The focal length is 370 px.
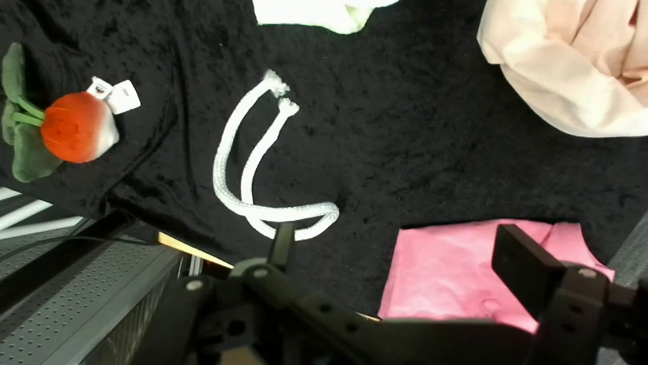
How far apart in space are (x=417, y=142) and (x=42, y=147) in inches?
18.42

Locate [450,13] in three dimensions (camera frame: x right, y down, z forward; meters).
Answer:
(0.123, -0.168, 0.367)

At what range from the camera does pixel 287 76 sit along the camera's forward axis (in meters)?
0.420

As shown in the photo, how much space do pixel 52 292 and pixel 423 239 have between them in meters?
1.113

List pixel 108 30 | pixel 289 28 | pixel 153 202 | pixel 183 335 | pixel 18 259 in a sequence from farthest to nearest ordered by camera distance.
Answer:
pixel 18 259 → pixel 153 202 → pixel 108 30 → pixel 289 28 → pixel 183 335

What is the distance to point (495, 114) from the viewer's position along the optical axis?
0.390 m

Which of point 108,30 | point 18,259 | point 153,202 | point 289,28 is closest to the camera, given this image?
point 289,28

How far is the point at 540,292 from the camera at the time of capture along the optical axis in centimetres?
12.7

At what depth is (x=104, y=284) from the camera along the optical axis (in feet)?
3.788

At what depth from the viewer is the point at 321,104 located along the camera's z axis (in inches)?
16.70

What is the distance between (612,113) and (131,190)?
546 mm

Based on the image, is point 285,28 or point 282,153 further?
point 282,153

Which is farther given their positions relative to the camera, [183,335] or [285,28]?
[285,28]

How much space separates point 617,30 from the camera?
301 millimetres

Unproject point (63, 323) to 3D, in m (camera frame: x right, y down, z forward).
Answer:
(-0.705, 0.372, 0.998)

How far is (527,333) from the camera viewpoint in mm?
92

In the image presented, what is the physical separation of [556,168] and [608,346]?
1.088ft

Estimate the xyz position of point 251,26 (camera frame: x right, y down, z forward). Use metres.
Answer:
(-0.081, -0.173, 0.408)

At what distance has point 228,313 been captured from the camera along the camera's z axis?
110 mm

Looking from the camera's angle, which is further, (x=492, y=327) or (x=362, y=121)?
(x=362, y=121)

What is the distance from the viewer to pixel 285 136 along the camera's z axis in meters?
0.446

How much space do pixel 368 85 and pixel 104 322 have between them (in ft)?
3.450

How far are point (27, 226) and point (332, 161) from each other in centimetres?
117.9
